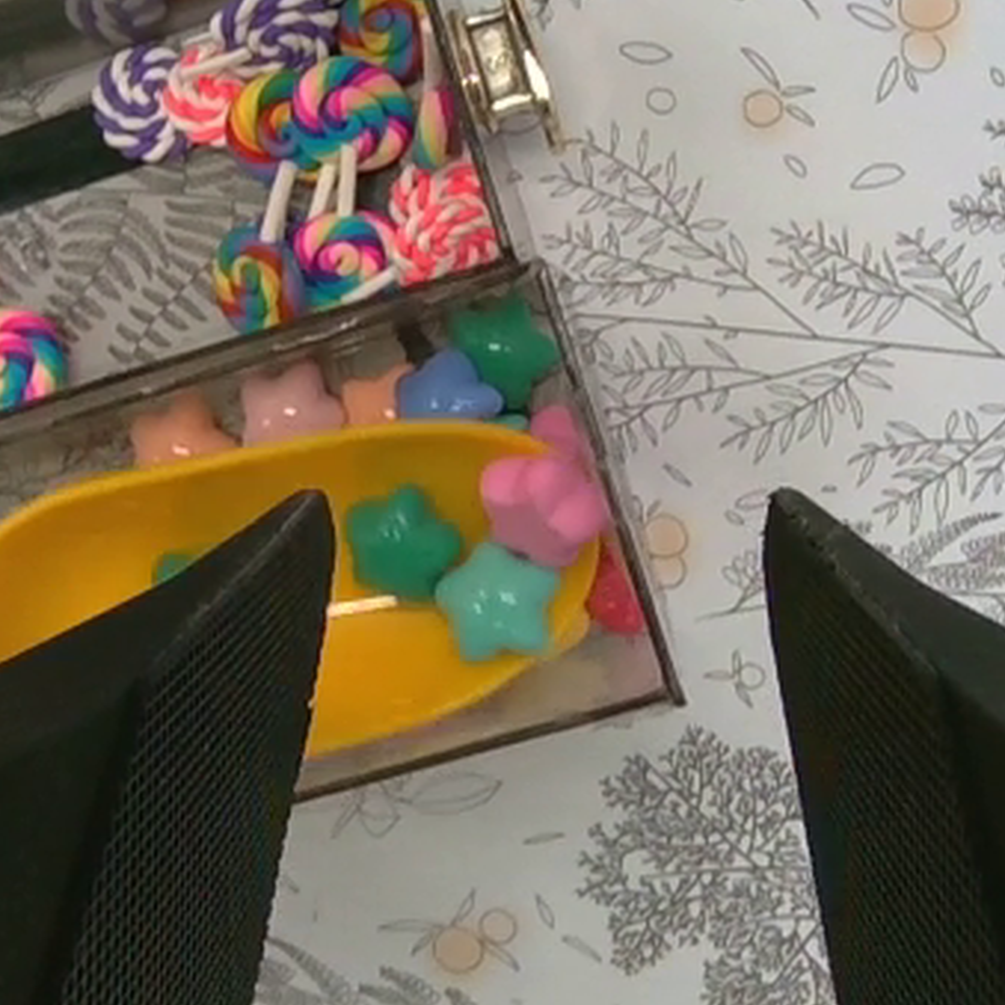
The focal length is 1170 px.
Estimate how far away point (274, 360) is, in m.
0.242
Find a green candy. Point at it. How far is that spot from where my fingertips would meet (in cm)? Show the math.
Where the fingertips would meet: pixel (544, 516), depth: about 14.9 cm
Green candy: pixel (398, 538), depth: about 22.5 cm
Forward = object depth - fingertip depth = 22.5 - 14.9 = 7.6 cm
Right of the fingertips: about -2.9 cm
Down from the fingertips: about 1.4 cm
Straight-line distance = sqrt(forward^2 + right^2 + down^2) = sqrt(7.6^2 + (-2.9)^2 + 1.4^2) = 8.3 cm
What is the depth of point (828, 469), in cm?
25.8
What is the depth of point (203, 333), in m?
0.266
